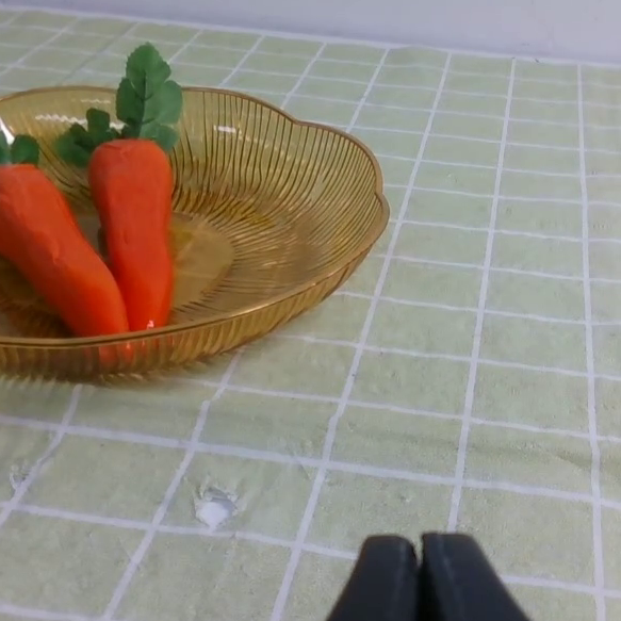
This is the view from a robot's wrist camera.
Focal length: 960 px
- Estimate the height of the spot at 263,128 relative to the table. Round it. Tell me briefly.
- Its height is 0.03 m.
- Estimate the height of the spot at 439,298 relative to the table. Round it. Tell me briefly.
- It's 0.00 m up.
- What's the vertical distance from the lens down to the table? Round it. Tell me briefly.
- It's 0.23 m up.
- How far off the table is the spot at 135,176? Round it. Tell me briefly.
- Its height is 0.03 m.
